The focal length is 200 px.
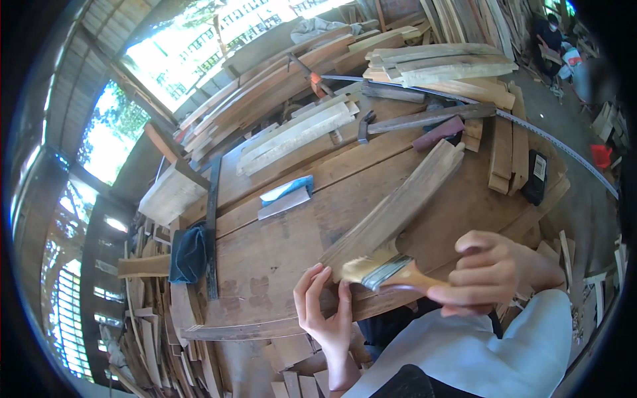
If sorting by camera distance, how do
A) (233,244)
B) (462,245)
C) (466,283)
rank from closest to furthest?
(466,283)
(462,245)
(233,244)

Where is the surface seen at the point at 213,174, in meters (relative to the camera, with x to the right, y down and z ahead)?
(-0.335, -0.069, 0.551)

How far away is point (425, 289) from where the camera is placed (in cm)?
17.7

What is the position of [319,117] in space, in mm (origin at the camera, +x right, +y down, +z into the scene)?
(-9, -172, 416)

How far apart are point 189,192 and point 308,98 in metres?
0.559

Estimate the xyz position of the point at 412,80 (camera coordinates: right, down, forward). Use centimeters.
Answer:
(15.9, -21.1, 29.8)

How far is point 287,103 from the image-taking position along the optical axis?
0.714m

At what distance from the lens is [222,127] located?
744 millimetres

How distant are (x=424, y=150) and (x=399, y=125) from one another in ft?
0.214

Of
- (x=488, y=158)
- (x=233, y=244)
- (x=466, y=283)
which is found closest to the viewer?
(x=466, y=283)

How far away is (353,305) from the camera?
276 mm

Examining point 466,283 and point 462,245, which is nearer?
point 466,283

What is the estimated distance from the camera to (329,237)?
1.077ft

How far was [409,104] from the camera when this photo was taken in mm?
387

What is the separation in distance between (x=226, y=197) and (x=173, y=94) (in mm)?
6581

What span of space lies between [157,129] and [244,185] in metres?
2.519

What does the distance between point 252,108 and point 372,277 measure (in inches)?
29.77

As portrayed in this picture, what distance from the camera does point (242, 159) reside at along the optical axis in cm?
46.1

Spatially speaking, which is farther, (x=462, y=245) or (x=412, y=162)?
(x=412, y=162)

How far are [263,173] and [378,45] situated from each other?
68.3cm

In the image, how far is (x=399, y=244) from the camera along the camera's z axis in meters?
0.279

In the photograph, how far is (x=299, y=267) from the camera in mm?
324

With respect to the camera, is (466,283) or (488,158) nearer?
(466,283)
